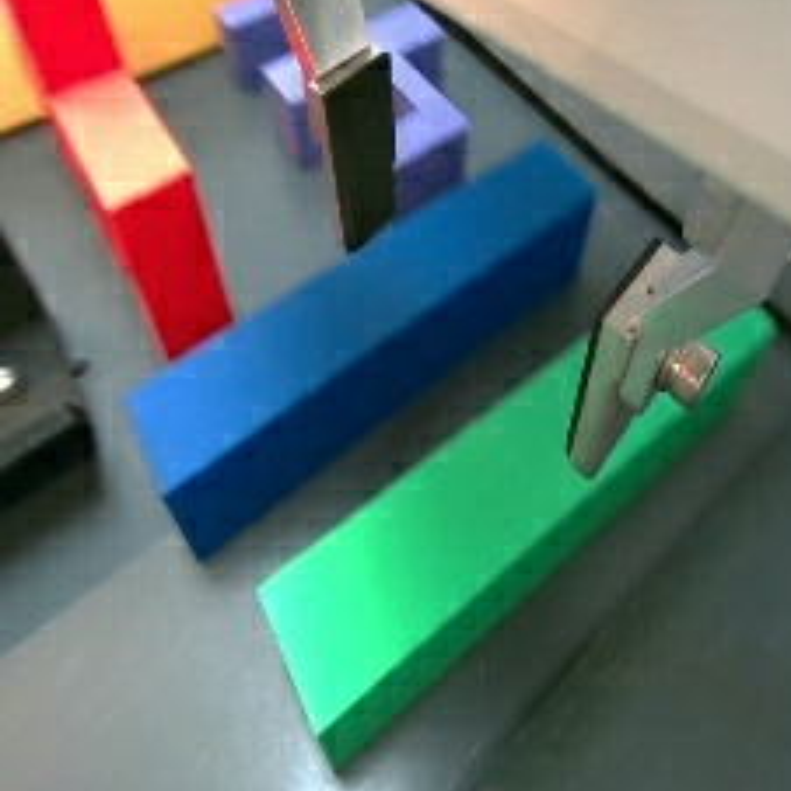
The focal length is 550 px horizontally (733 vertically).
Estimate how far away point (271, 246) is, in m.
0.276
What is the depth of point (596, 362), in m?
0.117
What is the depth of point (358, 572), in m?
0.162
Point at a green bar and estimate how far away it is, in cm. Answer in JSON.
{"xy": [379, 607], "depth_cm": 15.7}
